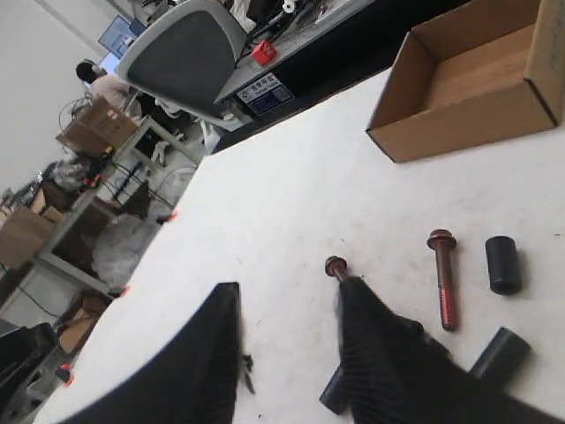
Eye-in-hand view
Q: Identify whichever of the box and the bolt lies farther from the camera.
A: The box
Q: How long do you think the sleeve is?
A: 40 mm
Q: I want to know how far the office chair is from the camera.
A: 1167 mm
